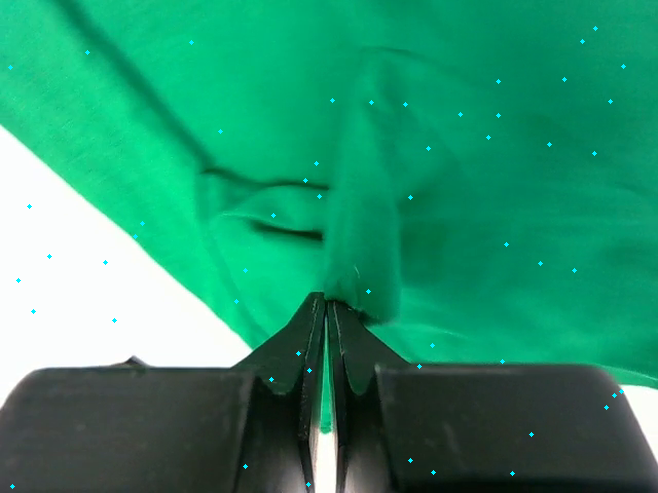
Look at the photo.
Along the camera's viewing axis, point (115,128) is 7 inches out.
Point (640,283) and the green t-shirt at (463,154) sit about 4 inches from each other.
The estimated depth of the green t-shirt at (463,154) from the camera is 6 inches.
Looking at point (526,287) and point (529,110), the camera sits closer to point (529,110).
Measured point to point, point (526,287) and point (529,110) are 3 inches apart.
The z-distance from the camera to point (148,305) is 11 inches.
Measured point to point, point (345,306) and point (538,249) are 4 inches apart.
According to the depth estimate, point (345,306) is 5 inches from the camera.
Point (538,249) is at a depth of 7 inches.
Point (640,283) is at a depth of 7 inches.
